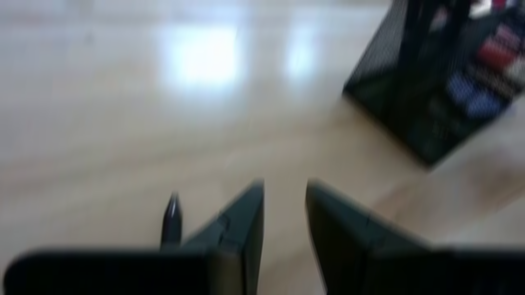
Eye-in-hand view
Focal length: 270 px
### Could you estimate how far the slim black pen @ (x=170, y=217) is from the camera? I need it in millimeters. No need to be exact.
144

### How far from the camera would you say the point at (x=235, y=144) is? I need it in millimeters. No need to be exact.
192

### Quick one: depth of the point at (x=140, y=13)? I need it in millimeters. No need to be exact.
268

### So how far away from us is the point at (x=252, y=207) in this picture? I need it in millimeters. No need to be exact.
80

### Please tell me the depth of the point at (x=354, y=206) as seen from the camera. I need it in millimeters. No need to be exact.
81

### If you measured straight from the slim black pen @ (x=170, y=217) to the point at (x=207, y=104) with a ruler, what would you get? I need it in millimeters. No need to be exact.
99

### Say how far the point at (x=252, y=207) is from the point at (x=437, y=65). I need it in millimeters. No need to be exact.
222

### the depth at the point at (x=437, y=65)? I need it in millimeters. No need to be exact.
220

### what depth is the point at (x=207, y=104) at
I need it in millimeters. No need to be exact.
210

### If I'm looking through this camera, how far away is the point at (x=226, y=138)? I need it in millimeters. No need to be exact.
194

